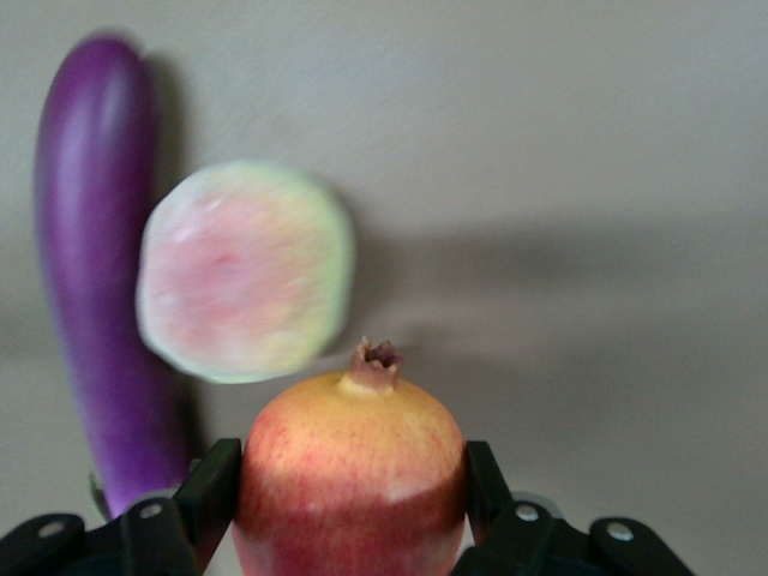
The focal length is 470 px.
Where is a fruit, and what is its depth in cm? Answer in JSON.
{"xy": [353, 477], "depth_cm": 12.3}
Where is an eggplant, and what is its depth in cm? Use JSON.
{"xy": [97, 135], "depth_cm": 16.2}
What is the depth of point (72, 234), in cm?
16.8
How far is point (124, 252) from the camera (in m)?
0.175
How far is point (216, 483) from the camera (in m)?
0.128
